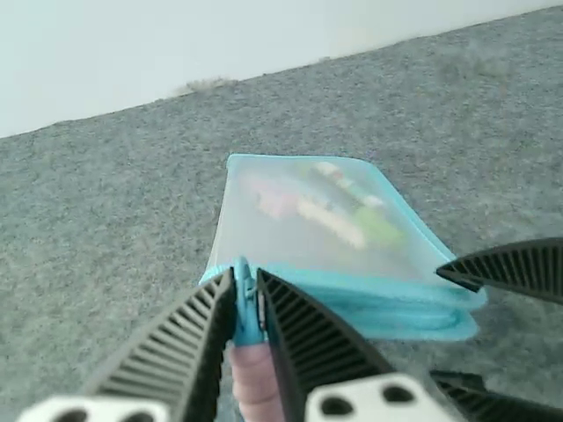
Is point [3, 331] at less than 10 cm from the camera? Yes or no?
No.
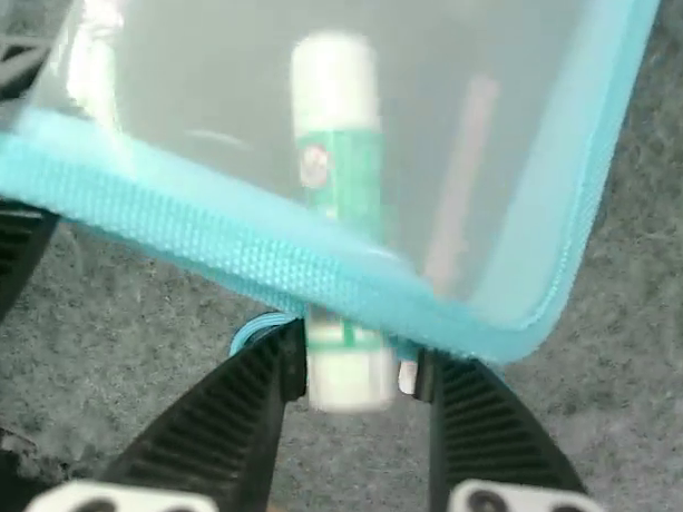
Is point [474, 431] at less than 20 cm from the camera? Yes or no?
Yes.
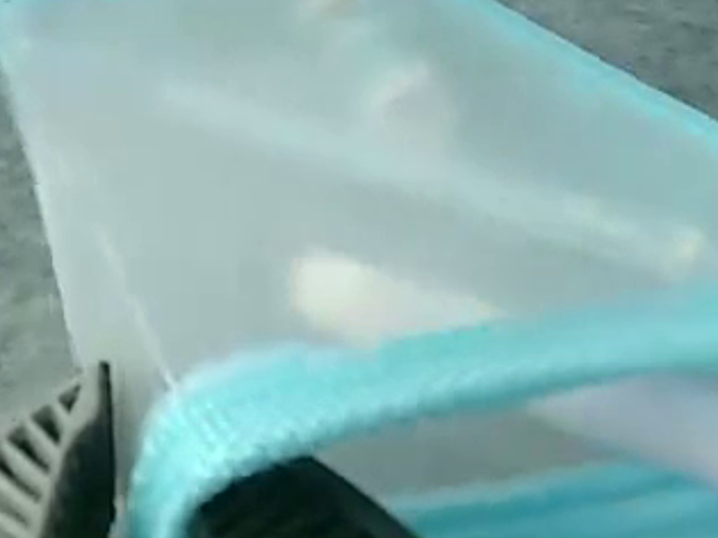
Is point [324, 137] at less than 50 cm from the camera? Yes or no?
Yes.
